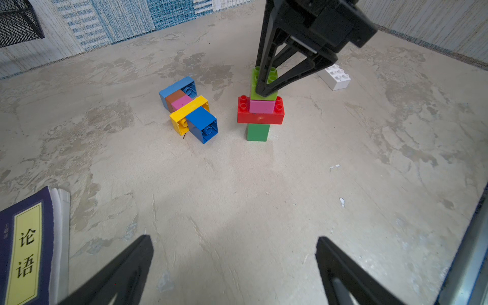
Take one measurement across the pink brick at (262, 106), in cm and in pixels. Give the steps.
Actual size ≈ 3.2 cm
Edges: (249, 106), (274, 107)
Apparent size = sqrt((274 - 249)^2 + (107 - 106)^2) = 25 px
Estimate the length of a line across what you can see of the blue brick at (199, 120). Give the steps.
Actual size ≈ 4.7 cm
Edges: (192, 111), (212, 136)
Apparent size = sqrt((212 - 192)^2 + (136 - 111)^2) = 32 px
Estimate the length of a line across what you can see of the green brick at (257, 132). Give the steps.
Actual size ≈ 3.1 cm
Edges: (247, 132), (268, 132)
Apparent size = 268 - 247 = 21 px
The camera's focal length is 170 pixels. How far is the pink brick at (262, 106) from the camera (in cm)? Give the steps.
Distance from the camera = focal length * actual size / apparent size = 170 * 3.2 / 25 = 21.8 cm
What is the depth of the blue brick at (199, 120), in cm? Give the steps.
Distance from the camera = focal length * actual size / apparent size = 170 * 4.7 / 32 = 25.0 cm
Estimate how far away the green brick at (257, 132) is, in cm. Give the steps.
Distance from the camera = focal length * actual size / apparent size = 170 * 3.1 / 21 = 25.1 cm
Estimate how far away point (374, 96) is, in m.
0.331
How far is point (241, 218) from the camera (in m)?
0.206
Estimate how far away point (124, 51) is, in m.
0.425
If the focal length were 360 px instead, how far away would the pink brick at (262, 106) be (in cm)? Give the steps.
Distance from the camera = focal length * actual size / apparent size = 360 * 3.2 / 25 = 46.1 cm
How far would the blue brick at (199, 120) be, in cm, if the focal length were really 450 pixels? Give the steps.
Distance from the camera = focal length * actual size / apparent size = 450 * 4.7 / 32 = 66.1 cm
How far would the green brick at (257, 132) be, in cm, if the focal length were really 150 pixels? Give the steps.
Distance from the camera = focal length * actual size / apparent size = 150 * 3.1 / 21 = 22.1 cm
